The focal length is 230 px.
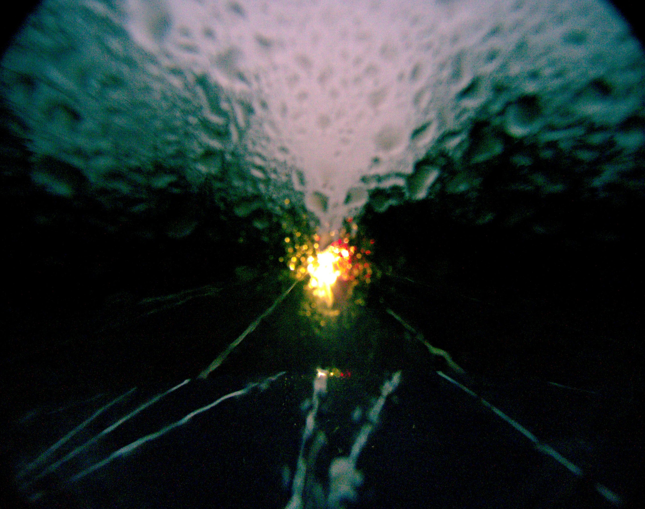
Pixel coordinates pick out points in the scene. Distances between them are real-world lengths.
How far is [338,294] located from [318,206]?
72467 millimetres

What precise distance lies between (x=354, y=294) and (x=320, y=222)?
236ft

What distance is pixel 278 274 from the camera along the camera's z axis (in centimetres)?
2153

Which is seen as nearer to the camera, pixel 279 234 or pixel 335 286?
pixel 335 286

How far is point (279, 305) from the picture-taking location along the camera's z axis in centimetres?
781

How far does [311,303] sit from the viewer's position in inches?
308

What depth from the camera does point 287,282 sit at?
14.3 m

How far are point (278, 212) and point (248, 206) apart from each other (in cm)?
843

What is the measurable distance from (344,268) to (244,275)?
2788cm

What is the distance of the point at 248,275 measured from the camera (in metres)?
22.3

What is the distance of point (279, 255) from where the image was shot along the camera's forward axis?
4122 centimetres

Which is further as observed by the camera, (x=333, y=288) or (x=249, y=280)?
(x=249, y=280)

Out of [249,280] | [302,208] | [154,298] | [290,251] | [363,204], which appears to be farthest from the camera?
[363,204]

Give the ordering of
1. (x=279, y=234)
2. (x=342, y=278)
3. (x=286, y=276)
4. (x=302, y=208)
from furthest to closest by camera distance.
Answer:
(x=302, y=208), (x=279, y=234), (x=286, y=276), (x=342, y=278)

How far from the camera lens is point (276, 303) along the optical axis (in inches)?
318

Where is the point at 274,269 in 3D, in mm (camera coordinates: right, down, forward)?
(-6212, 1592, 28334)

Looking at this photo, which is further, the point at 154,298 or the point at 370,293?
the point at 154,298

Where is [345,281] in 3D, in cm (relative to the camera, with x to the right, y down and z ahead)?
(133, 148, 1379)

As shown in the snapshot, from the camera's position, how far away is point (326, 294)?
30.9 ft

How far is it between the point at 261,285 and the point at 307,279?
9.85 feet

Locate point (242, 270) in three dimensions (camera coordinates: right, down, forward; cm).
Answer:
(-846, 135, 2353)

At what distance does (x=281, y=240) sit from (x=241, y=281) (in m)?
31.0

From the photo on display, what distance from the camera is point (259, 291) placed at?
1151cm
